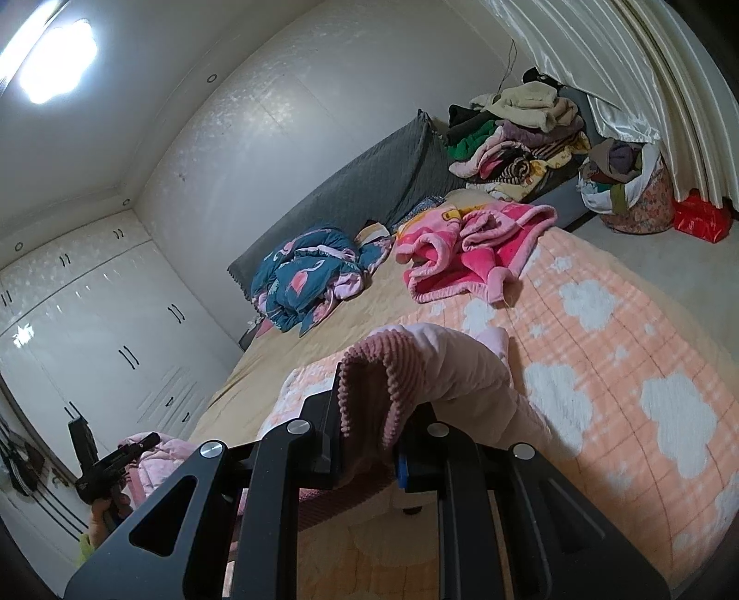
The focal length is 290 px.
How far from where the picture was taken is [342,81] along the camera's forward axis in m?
1.811

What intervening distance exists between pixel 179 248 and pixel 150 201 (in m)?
0.724

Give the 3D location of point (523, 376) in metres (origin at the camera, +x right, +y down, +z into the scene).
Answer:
(0.248, 0.118, 0.394)

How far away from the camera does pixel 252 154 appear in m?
2.145

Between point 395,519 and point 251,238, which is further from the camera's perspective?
point 251,238

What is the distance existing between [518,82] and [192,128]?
114.47 inches

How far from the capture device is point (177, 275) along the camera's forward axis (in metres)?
2.746

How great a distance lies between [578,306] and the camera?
16.03 inches

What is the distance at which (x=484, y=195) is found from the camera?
54.51 inches

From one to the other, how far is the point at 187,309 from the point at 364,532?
309.1 centimetres

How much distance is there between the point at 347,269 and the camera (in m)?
1.362

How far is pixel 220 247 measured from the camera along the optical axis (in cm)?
256.3

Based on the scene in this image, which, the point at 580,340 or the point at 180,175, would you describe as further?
the point at 180,175

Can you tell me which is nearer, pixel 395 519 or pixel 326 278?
pixel 395 519

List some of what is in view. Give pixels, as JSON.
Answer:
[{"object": "basket", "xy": [633, 194]}]

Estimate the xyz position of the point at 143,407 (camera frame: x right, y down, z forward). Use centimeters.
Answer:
(-189.1, 88.3, 171.5)

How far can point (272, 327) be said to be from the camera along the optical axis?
82.92 inches

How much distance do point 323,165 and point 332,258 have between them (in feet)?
3.823
